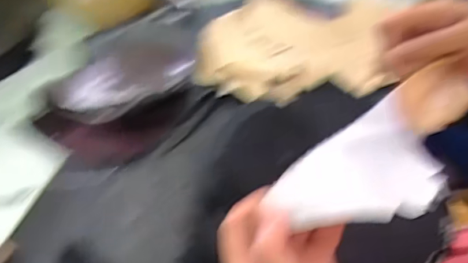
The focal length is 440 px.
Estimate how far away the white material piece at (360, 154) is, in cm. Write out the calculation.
Opposite edges: (293, 229), (420, 138)
Real size ≈ 9.3 cm
Size in pixels = sqrt((420 - 293)^2 + (229 - 138)^2) = 156 px
Distance from the camera = focal length * real size / size in pixels = 440 * 9.3 / 156 = 26.2 cm
